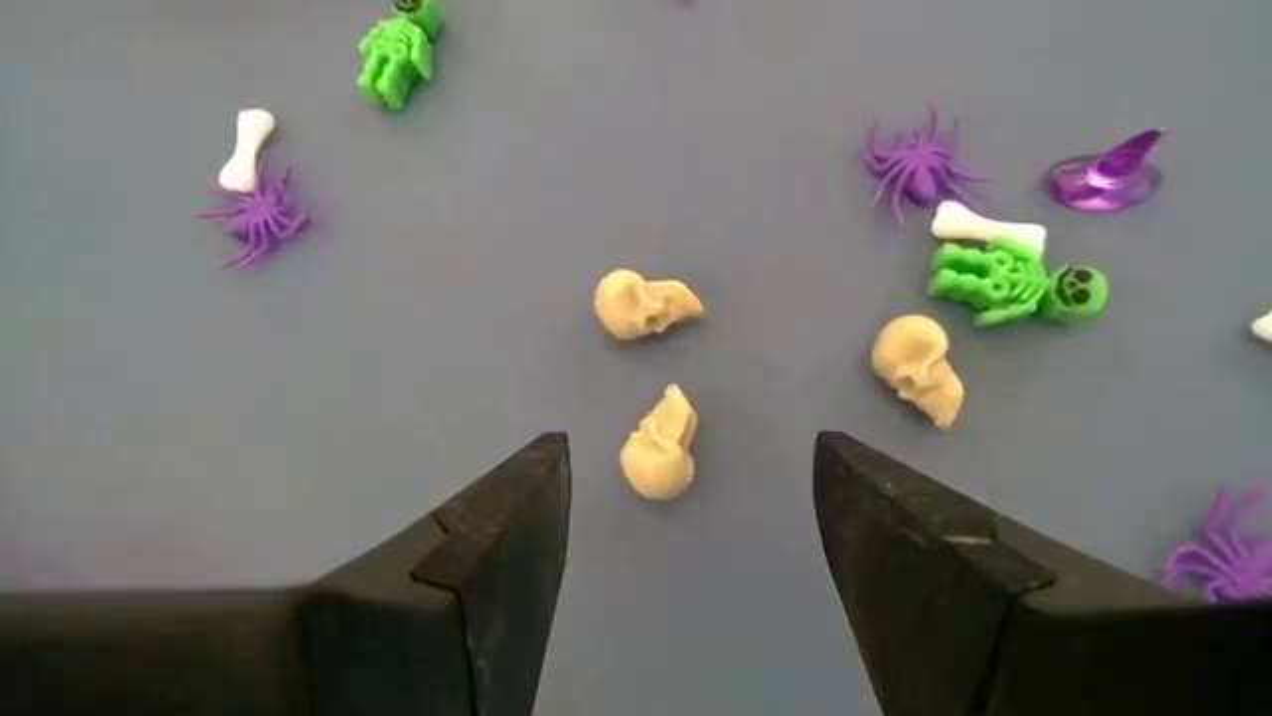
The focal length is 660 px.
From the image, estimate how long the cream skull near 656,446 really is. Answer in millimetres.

21mm

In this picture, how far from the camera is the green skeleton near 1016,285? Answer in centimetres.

14.1cm

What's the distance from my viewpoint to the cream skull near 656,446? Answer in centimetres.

14.0cm

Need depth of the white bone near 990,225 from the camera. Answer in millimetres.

149mm

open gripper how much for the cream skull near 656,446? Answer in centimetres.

1.5cm

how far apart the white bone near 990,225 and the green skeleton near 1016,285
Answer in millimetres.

17mm

